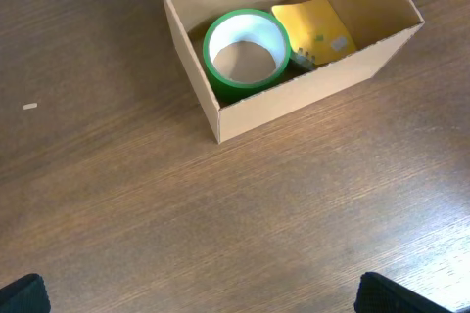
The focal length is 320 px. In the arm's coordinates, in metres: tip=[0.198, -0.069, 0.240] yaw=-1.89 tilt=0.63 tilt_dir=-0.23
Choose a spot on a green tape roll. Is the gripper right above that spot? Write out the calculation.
Green tape roll: pixel (248, 24)
Where the gripper would land: (221, 248)
Offset right in the image ≈ 0.030 m
Offset up in the image ≈ 0.243 m
Image right, in the arm's axes = (cos(yaw), sin(yaw)) = (cos(-1.89), sin(-1.89)) = (-0.314, -0.949)
Image up, in the arm's axes = (-sin(yaw), cos(yaw)) = (0.949, -0.314)
Move = offset right × image right + offset up × image up = 0.030 × (-0.314, -0.949) + 0.243 × (0.949, -0.314) = (0.221, -0.105) m
Goal = tip + move = (0.198, -0.069) + (0.221, -0.105) = (0.419, -0.174) m
Length of the move = √(0.221² + (-0.105)²) = 0.245 m
Lined up (within 0.02 m)? 0.245 ≥ 0.02, so no
